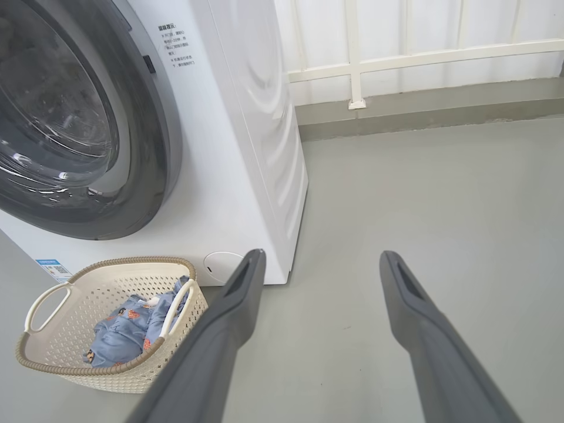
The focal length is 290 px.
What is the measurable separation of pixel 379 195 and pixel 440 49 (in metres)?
0.694

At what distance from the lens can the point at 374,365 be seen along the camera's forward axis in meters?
0.462

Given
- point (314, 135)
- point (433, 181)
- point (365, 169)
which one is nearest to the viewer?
point (433, 181)

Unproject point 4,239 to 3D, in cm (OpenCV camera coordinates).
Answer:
(-97.9, 10.1, 109.9)

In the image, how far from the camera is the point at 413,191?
0.786 meters

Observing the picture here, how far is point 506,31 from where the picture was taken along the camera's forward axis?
0.933 metres

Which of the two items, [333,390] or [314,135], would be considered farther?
[314,135]

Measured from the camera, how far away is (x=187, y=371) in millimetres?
64

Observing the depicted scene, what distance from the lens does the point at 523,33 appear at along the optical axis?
92.4cm

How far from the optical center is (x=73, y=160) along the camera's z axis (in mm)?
557

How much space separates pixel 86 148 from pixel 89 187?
88 millimetres

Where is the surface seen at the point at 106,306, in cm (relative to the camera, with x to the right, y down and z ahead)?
(-37.2, 20.2, 65.6)

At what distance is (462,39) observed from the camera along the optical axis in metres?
0.967

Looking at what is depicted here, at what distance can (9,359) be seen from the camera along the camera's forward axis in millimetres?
662

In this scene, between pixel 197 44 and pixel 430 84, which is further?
pixel 430 84

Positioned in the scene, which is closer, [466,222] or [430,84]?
[466,222]

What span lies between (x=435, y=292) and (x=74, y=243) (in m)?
0.735

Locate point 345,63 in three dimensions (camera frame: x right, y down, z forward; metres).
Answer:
(0.255, -0.590, 1.136)

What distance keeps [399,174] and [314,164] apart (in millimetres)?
304

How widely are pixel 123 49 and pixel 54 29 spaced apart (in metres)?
0.091

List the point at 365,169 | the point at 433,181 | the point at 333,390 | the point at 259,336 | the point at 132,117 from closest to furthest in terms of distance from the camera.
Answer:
the point at 132,117 → the point at 333,390 → the point at 259,336 → the point at 433,181 → the point at 365,169

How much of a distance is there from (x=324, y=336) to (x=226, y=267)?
234mm

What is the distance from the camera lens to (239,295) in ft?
0.284
